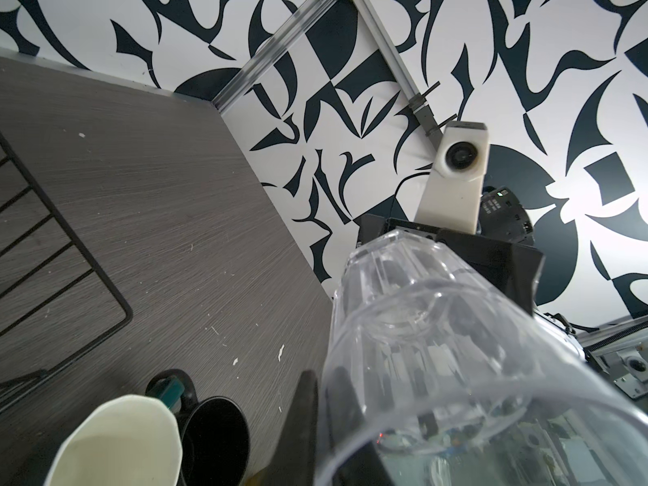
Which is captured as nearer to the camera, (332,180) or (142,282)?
(142,282)

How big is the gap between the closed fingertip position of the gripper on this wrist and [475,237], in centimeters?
15.4

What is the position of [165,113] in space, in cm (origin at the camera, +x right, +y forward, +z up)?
(-34.5, 57.2, 26.3)

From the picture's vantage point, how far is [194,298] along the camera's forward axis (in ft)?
1.415

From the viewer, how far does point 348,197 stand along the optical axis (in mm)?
797

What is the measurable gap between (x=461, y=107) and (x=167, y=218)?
27.81 inches

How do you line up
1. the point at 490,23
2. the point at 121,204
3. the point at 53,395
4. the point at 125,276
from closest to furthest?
the point at 53,395 < the point at 125,276 < the point at 121,204 < the point at 490,23

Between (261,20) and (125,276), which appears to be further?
(261,20)

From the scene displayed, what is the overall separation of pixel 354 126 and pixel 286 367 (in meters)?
0.590

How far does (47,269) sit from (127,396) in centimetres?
18.9

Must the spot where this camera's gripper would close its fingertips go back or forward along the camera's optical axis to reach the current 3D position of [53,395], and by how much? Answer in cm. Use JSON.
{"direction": "forward", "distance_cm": 15.6}

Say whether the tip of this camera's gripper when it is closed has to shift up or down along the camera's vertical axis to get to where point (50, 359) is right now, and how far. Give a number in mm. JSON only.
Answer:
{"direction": "down", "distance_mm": 58}

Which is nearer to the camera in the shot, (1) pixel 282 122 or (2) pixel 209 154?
(2) pixel 209 154

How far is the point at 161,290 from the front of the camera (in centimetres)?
39.1

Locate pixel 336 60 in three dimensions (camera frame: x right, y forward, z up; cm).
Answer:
(3.3, 71.4, 45.9)

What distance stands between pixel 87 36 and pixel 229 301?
47.4 cm

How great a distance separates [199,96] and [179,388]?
72.6cm

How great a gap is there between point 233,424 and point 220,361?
135 mm

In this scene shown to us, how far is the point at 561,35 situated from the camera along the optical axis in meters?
0.592

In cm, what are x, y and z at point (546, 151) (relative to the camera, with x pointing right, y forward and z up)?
(53.6, 65.4, 20.6)

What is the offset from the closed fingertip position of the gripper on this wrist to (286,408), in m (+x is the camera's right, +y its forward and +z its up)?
(-0.066, 0.395, -0.228)

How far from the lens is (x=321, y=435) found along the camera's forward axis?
0.220 feet

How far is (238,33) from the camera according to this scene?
62.6cm

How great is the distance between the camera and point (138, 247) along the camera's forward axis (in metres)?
0.391

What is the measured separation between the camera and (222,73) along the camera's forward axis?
0.713 metres

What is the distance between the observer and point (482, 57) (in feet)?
2.096

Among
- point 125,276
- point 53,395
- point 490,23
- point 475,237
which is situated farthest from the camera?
point 490,23
